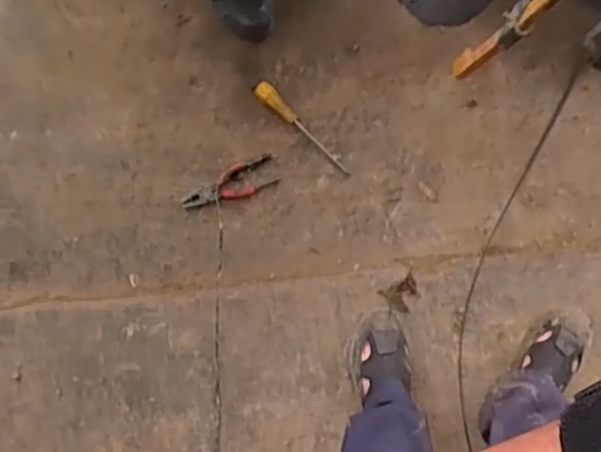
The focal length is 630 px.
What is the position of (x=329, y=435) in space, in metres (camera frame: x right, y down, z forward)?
(0.057, 0.411, 1.245)

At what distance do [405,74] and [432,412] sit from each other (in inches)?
26.32

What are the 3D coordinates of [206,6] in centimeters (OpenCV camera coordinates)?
(-19.2, -44.6, 129.2)

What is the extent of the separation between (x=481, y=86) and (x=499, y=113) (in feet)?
0.216

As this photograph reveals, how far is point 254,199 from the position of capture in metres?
1.293

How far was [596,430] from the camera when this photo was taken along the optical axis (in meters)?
0.168

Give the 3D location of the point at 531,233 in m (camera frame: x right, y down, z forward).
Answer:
(0.460, 0.016, 1.259)

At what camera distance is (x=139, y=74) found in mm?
1305

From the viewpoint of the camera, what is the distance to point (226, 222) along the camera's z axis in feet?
4.216

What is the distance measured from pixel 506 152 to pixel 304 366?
0.586 m

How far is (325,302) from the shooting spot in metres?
1.257

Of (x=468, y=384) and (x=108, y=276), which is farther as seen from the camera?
(x=108, y=276)

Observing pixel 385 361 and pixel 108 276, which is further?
pixel 108 276

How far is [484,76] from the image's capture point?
4.182 ft

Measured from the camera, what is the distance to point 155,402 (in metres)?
1.283

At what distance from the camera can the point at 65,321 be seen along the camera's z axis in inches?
50.86

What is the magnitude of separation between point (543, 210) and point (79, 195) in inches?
37.69

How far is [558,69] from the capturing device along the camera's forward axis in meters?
1.267

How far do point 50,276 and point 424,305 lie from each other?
0.800 meters

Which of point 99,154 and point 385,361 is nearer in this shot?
point 385,361

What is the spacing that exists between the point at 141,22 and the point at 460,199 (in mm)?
744
